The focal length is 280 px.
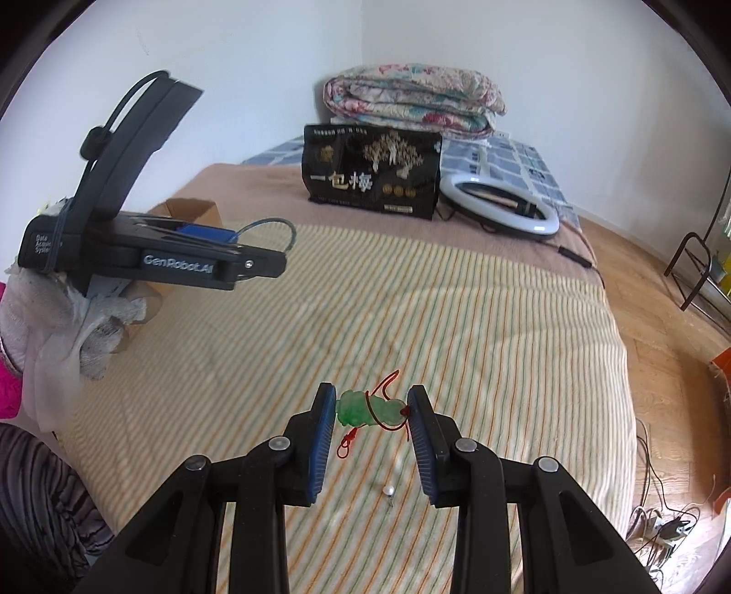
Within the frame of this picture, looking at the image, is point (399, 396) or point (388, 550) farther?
point (399, 396)

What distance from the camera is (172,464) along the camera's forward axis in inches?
7.19

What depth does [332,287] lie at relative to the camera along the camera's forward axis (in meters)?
0.325

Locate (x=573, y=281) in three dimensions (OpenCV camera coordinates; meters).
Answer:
(0.308, -0.054, 0.336)

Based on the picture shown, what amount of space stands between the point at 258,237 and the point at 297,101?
88.1cm

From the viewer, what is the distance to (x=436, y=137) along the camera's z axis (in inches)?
13.69

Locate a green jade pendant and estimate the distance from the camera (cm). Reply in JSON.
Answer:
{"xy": [361, 409], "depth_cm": 12.0}

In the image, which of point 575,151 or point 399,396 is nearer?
point 399,396

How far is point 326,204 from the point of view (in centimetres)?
47.6

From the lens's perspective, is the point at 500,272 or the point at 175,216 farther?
the point at 175,216

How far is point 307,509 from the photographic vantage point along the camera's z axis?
0.173 m

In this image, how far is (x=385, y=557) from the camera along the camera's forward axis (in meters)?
0.149

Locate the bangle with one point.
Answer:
(293, 233)

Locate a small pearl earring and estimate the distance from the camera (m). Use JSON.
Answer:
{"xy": [389, 491], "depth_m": 0.182}

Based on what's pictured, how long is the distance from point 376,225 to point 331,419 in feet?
1.219

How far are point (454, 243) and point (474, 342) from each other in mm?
184

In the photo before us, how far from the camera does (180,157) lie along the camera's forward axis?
0.544 m

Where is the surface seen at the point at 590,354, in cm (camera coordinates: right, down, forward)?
(26.5, 4.4, 25.4)

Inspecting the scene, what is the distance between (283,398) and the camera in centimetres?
23.6

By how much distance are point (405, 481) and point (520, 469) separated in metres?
0.146
